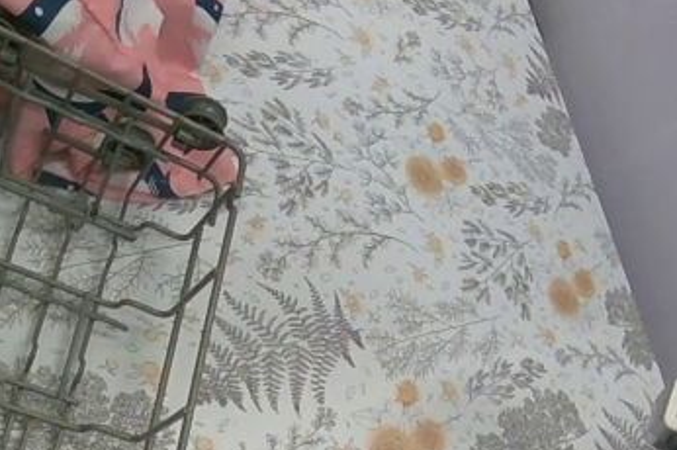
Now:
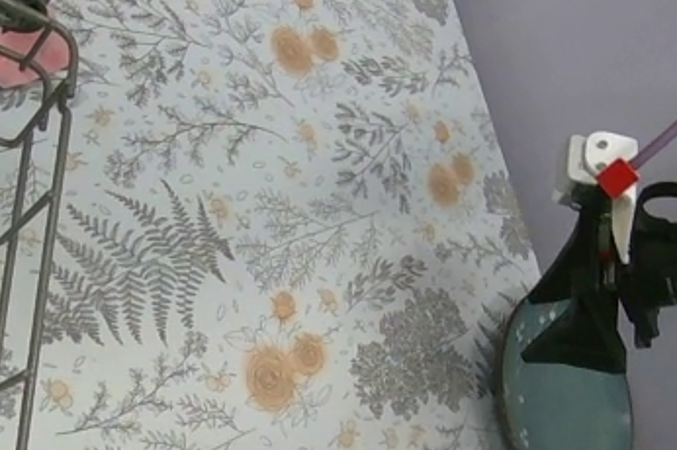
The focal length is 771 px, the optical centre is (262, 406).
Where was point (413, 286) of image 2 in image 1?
[533, 386]
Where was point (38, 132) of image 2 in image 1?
[207, 227]
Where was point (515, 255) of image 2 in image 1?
[637, 365]
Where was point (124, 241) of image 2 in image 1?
[269, 325]
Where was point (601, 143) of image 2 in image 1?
moved
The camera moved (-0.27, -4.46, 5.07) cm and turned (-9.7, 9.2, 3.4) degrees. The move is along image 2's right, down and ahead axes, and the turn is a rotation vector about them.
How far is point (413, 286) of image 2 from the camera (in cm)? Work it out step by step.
Same point in image 1: (533, 386)
Lens distortion: small
Corrected for the turn = (533, 386) rotated by (9.7, -9.2, -3.4) degrees = (399, 245)
Disparity in y = 245 - 286 = -41 px
Pixels from centre = 245 - 406 = -161 px
Depth = (focal length * move down - pixels from centre * move ahead) / disparity = (771 * (-4.46) - (-161) * 5.07) / (-41) = (-3438.66 - (-816.27)) / (-41) = -2622.39 / (-41) = 64.0 cm
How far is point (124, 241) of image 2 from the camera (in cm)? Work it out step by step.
Same point in image 1: (269, 325)
Lens distortion: small
Corrected for the turn = (269, 325) rotated by (9.7, -9.2, -3.4) degrees = (133, 191)
Disparity in y = 191 - 241 = -50 px
Pixels from centre = 191 - 406 = -215 px
Depth = (focal length * move down - pixels from centre * move ahead) / disparity = (771 * (-4.46) - (-215) * 5.07) / (-50) = (-3438.66 - (-1090.05)) / (-50) = -2348.61 / (-50) = 47.0 cm
